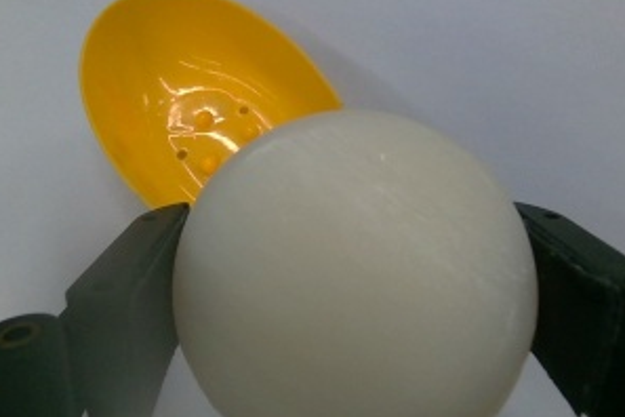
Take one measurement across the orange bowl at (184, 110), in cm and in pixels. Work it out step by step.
Real span ≈ 7.6 cm
Edges: (97, 138), (270, 26)
Apparent span = √((270 - 97)² + (138 - 26)²) = 206 px
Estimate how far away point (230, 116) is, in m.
0.19
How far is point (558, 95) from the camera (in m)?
0.21
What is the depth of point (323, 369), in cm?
7.3
